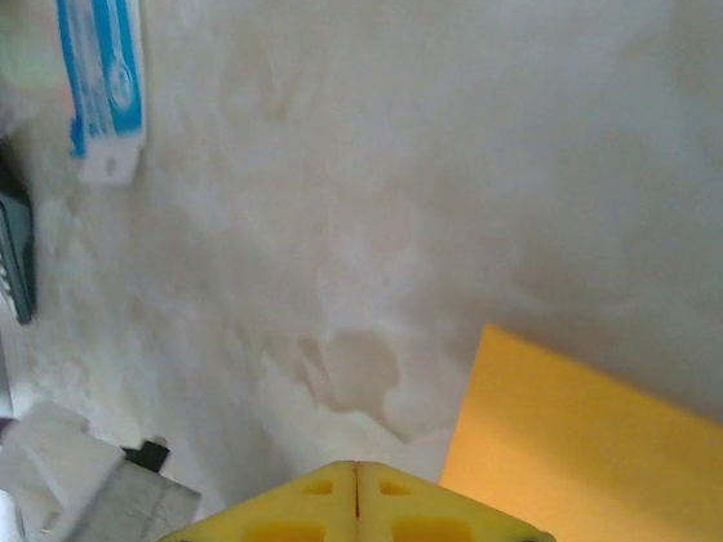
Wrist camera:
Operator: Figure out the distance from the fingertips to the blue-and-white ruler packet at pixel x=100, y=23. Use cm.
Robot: 21.7
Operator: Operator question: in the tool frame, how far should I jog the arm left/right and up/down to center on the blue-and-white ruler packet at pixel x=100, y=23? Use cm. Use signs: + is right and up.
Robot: -10.5, 8.4
